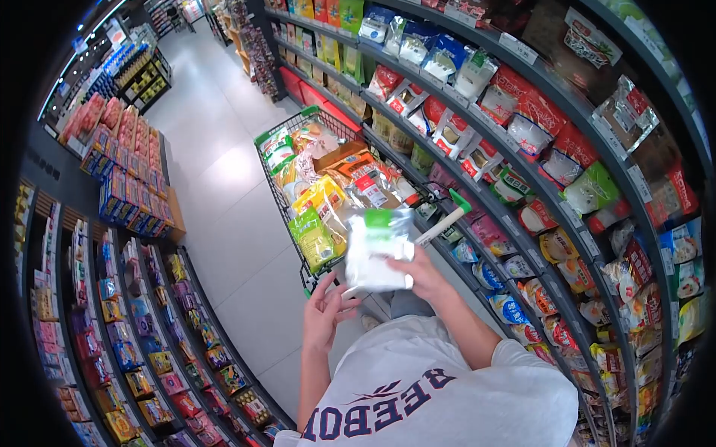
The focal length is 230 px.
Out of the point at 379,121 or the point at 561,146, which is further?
the point at 379,121

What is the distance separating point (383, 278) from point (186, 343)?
135.6 cm

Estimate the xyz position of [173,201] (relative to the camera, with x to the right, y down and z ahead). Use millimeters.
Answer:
(-1803, -233, 1717)

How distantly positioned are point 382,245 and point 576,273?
35.14 inches

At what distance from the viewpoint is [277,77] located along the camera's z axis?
179.3 centimetres

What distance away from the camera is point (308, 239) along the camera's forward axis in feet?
2.356

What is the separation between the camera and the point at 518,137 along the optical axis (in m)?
0.534

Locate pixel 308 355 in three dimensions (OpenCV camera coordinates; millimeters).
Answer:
(-95, 246, 375)

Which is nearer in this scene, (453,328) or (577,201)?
(453,328)

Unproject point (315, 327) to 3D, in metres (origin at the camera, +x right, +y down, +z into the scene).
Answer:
(-0.079, 0.189, 0.387)

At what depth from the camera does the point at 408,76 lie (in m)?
0.748

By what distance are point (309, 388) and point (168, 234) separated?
1.874 metres

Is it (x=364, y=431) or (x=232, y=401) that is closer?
(x=364, y=431)

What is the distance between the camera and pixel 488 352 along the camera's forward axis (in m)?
0.324

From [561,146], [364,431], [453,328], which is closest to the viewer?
[364,431]

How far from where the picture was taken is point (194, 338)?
1.094 meters

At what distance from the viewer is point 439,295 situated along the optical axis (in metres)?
0.407

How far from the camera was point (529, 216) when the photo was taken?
0.730 meters

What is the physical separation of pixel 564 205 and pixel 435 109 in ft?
2.140

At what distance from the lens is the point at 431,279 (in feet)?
1.352

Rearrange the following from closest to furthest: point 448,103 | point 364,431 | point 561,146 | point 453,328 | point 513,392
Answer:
point 513,392, point 364,431, point 453,328, point 561,146, point 448,103

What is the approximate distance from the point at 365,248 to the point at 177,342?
138.1 centimetres

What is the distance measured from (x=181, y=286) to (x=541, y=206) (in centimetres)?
211.7
